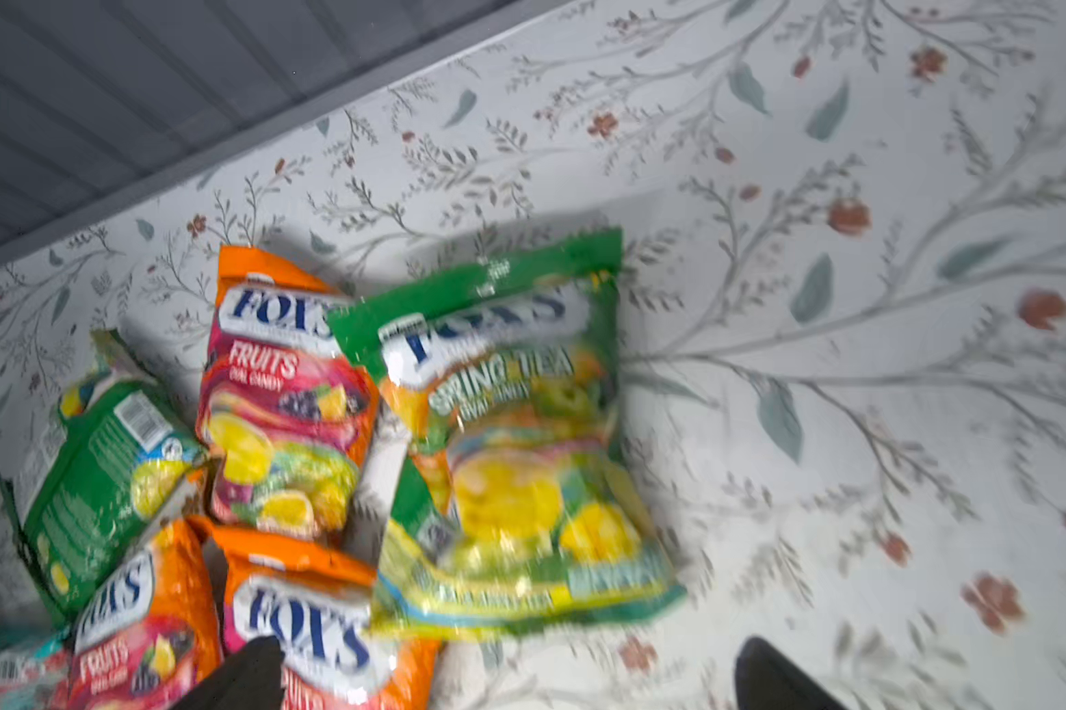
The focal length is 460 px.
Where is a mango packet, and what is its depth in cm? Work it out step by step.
Pixel: (521, 545)
Opposite edges: (468, 265), (530, 631)
Apparent size = sqrt((530 - 468)^2 + (631 - 265)^2) = 371 px
Physical size: about 14.9 cm
Depth = focal length * physical size / apparent size = 460 * 14.9 / 371 = 18.5 cm
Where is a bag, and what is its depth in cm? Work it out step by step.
Pixel: (115, 451)
Opposite edges: (19, 555), (158, 383)
Apparent size = sqrt((158 - 19)^2 + (555 - 383)^2) = 221 px
Physical size: about 13.7 cm
Depth = focal length * physical size / apparent size = 460 * 13.7 / 221 = 28.5 cm
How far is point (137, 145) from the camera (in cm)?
37.9
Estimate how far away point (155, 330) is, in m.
0.34
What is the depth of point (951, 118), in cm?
19.7
